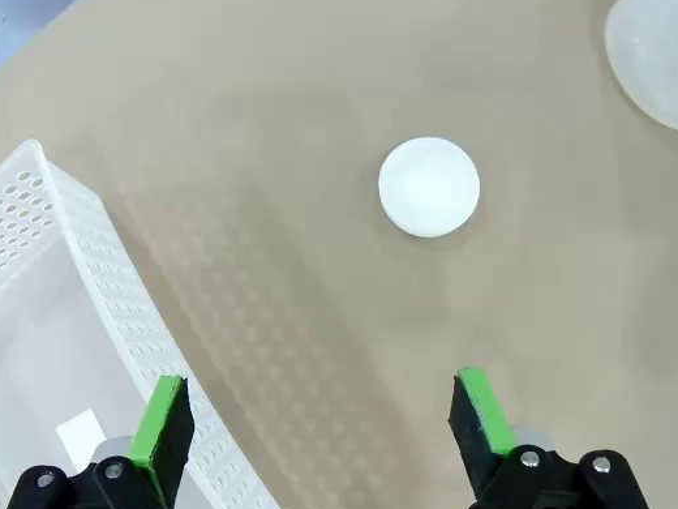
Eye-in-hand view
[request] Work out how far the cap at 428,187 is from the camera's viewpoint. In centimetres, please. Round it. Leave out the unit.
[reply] 25
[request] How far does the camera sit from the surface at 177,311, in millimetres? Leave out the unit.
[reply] 259
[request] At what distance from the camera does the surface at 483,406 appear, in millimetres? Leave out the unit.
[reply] 115
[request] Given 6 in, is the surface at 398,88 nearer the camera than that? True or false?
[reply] False.
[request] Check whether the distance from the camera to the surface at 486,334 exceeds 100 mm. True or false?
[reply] True.
